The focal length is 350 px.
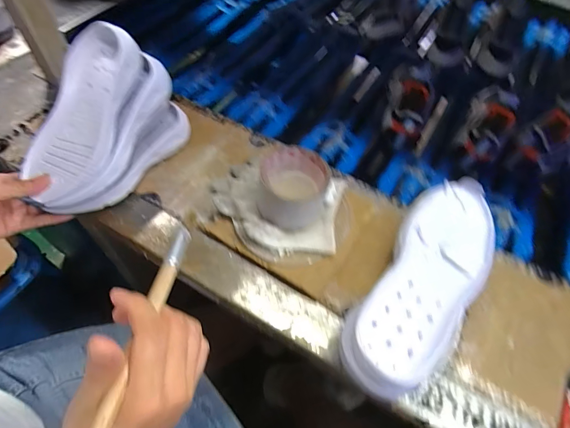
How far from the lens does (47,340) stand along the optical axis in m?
0.459

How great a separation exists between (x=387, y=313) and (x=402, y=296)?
2.5cm

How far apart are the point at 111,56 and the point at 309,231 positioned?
0.314 metres

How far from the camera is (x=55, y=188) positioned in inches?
15.25

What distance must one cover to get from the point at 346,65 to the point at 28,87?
0.582 m

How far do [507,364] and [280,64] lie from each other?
2.041ft

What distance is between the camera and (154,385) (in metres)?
0.204

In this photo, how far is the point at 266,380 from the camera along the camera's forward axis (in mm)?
828

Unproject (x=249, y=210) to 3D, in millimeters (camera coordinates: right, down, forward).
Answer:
(-43, -5, 420)

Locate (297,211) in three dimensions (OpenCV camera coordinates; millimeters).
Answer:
(14, -3, 393)

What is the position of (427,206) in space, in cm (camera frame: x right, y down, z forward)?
(16.6, -0.9, 40.7)

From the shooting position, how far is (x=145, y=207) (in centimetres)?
45.0

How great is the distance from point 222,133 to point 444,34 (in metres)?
0.536

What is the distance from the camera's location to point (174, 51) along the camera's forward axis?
0.766 meters

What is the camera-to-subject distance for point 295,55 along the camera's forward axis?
0.727 meters

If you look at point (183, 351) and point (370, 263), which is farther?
point (370, 263)

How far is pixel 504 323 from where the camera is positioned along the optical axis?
0.386 meters

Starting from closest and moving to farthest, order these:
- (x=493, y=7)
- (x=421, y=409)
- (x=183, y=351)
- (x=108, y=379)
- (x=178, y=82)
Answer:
(x=108, y=379) < (x=183, y=351) < (x=421, y=409) < (x=178, y=82) < (x=493, y=7)

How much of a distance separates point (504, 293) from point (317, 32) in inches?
24.96

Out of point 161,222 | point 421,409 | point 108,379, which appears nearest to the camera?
point 108,379

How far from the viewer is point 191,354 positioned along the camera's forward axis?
24.7 centimetres

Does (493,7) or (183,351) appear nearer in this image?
(183,351)

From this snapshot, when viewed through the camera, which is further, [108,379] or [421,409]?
[421,409]
